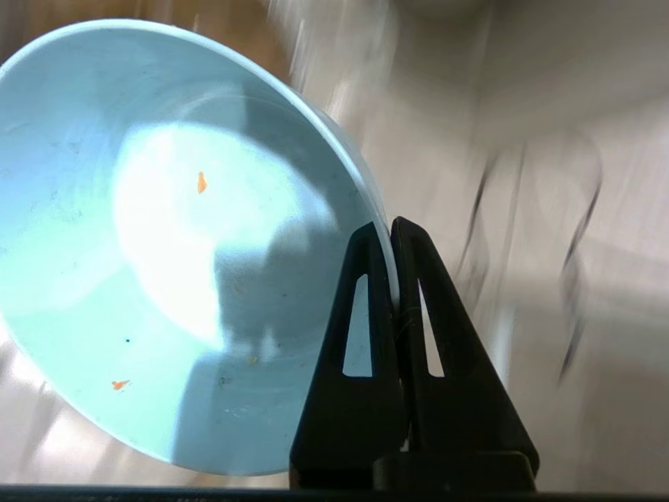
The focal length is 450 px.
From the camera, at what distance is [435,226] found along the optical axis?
70.8 cm

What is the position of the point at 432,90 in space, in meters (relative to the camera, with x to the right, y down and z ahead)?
(0.157, -0.257, 0.716)

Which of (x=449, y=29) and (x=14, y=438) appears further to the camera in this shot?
(x=449, y=29)

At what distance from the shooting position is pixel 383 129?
680 millimetres

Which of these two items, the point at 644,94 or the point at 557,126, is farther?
the point at 557,126

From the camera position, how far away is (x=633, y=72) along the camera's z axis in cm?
45.0

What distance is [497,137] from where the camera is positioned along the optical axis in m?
0.644

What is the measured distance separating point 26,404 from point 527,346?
0.717 meters

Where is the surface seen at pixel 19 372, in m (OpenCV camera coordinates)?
(-0.345, 0.134, 0.505)

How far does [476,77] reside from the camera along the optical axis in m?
0.717

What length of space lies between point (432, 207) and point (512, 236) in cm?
16.5

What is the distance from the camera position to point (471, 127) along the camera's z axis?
710 mm

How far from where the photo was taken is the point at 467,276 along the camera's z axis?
0.723 metres

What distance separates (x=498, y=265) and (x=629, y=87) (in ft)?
1.147

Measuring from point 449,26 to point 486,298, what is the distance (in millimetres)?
419

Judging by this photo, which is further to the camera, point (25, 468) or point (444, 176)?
point (444, 176)

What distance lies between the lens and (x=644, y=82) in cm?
43.7

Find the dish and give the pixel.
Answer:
(135, 238)
